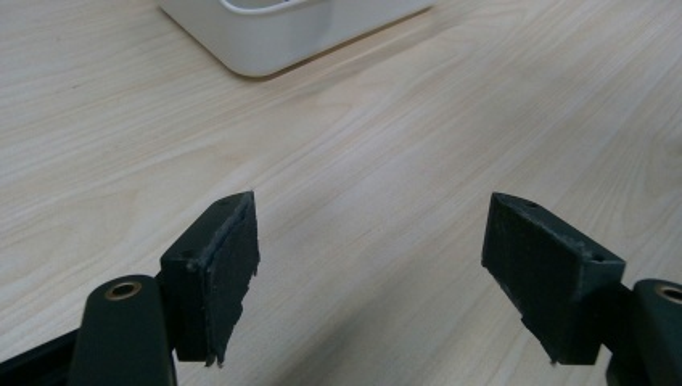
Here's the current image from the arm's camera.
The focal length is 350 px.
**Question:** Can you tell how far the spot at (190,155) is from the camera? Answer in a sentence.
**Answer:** From the viewpoint of this photo, the spot at (190,155) is 188 mm away.

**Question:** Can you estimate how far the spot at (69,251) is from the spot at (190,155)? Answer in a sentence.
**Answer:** Taking depth into account, the spot at (190,155) and the spot at (69,251) are 70 mm apart.

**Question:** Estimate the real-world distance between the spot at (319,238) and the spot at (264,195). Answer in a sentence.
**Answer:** The spot at (264,195) lies at a distance from the spot at (319,238) of about 37 mm.

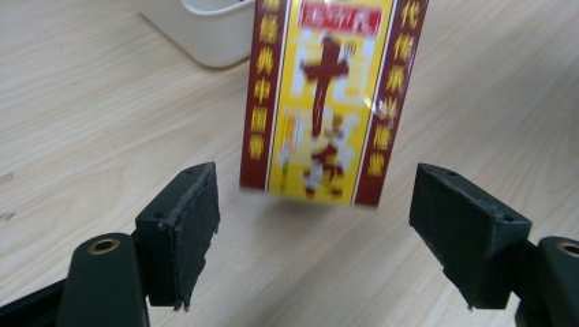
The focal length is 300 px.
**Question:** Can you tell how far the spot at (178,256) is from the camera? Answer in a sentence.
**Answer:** From the viewpoint of this photo, the spot at (178,256) is 66 mm away.

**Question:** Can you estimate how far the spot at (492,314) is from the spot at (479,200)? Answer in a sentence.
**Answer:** Taking depth into account, the spot at (479,200) and the spot at (492,314) are 95 mm apart.

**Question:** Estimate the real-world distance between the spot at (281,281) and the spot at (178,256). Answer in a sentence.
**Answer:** The spot at (178,256) lies at a distance from the spot at (281,281) of about 92 mm.

